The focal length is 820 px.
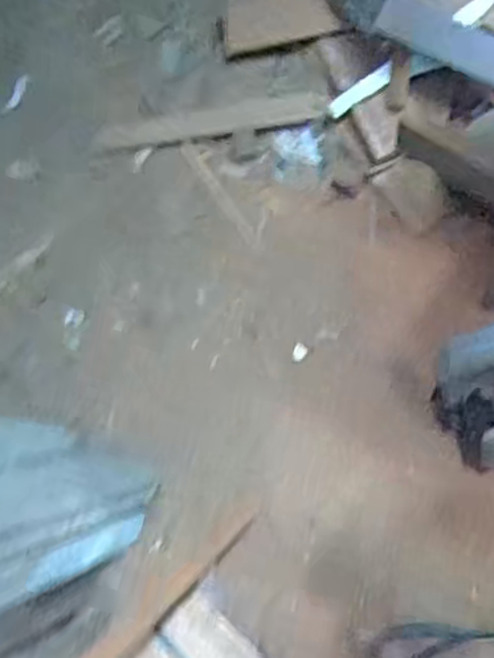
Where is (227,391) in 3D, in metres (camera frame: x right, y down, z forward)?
(-0.031, 0.101, 1.342)

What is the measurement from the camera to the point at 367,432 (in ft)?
4.379

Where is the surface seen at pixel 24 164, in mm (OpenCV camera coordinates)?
(-389, -290, 1474)

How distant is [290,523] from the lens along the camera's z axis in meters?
1.304

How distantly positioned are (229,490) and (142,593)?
0.198 metres

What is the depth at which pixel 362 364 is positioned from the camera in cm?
136.9

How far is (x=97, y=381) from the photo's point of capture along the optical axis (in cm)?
130.9

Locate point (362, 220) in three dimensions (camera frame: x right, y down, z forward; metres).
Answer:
(0.201, -0.189, 1.408)

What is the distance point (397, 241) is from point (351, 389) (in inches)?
10.68

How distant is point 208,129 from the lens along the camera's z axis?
146.5 cm

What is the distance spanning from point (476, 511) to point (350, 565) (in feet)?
0.709

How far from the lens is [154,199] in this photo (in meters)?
1.441

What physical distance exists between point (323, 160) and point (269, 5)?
0.316 metres

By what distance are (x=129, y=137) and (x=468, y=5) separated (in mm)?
623

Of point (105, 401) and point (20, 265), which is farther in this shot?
point (20, 265)

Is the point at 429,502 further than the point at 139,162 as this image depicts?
No

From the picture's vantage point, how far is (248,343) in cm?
137.8

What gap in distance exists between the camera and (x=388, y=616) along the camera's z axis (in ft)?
4.118

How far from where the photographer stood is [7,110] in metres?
1.474

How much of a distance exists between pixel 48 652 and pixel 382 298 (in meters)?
0.739

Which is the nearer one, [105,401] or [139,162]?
[105,401]
